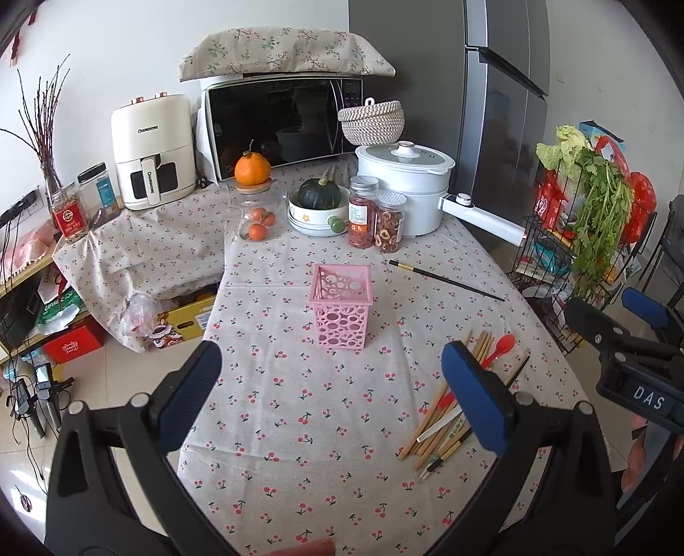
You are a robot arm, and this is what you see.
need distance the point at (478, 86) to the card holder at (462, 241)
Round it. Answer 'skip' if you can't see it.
skip
Is the point at (148, 349) farther from the camera than the pink holder, or is it the other way around? Answer 'skip' if you can't see it.
The point at (148, 349)
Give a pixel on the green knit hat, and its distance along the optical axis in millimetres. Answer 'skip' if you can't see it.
skip
